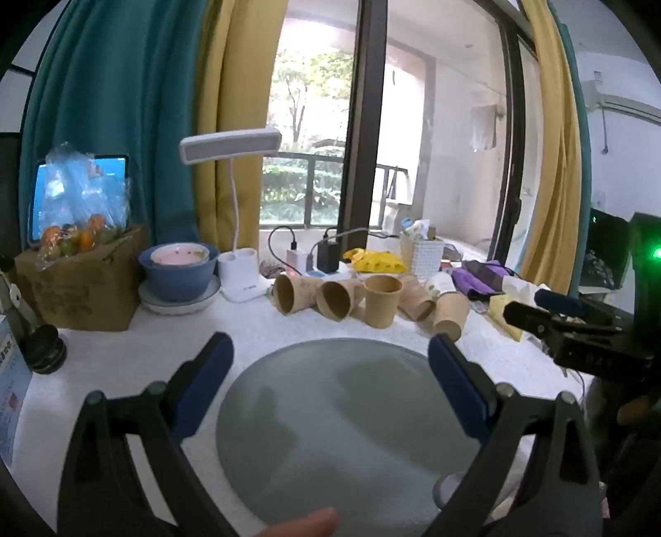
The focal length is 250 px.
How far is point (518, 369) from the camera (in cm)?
32.0
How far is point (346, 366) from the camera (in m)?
0.339
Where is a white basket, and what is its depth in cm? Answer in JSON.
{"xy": [423, 256], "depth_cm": 61.4}
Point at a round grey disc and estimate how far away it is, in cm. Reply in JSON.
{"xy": [352, 426], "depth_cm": 24.1}
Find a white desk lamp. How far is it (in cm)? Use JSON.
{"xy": [242, 282], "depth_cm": 50.7}
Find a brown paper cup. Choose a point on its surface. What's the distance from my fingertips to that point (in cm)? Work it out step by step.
Where the fingertips would meet: pixel (328, 332), depth ≈ 13.1 cm
Brown paper cup: pixel (384, 299), depth ≈ 41.6 cm
Forward = object depth − fingertip depth = 41.6 − 13.1 = 28.5 cm
Right of the fingertips ≈ 9.3 cm
Down from the fingertips ≈ 1.9 cm
Total distance = √(forward² + right² + down²) = √(28.5² + 9.3² + 1.9²) = 30.0 cm
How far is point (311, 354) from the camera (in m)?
0.357
